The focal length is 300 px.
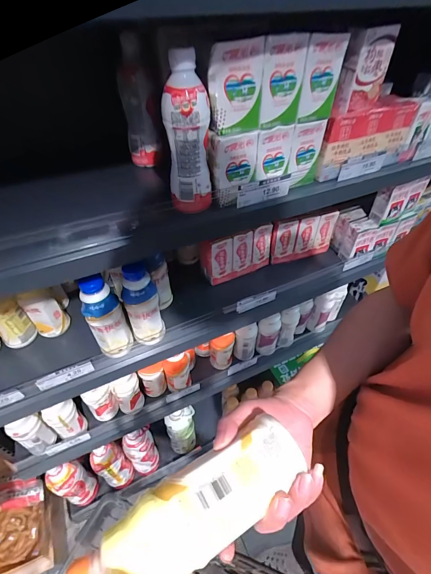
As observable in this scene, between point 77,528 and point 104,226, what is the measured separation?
112.9 cm

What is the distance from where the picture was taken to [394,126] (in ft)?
1.839

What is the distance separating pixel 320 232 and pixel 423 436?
0.635 metres

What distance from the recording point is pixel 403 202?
2.479ft

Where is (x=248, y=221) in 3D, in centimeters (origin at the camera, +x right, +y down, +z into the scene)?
(5.5, -11.0, 51.0)

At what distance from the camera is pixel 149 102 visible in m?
0.525

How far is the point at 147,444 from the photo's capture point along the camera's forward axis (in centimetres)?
91.7

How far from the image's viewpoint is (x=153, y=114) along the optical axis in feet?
1.784

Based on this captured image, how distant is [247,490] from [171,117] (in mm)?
413

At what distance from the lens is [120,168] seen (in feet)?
1.964

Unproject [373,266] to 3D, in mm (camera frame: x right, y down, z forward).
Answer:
(429, -57, 830)

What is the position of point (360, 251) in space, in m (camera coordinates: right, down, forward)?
(0.381, -0.093, 0.802)

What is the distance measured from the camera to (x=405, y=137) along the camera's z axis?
1.924 feet

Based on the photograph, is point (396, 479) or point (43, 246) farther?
point (43, 246)

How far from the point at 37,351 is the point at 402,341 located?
702mm

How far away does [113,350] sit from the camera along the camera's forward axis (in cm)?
60.9

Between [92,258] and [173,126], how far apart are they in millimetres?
207

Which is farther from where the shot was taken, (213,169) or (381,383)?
(213,169)

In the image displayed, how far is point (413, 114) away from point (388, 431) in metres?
0.563

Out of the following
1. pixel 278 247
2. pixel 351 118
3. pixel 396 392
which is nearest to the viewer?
pixel 396 392

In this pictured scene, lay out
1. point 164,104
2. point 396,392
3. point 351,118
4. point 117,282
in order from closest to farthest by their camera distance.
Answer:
point 396,392 → point 164,104 → point 351,118 → point 117,282

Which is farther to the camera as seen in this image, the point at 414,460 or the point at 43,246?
the point at 43,246

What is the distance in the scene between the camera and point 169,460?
1.086 metres
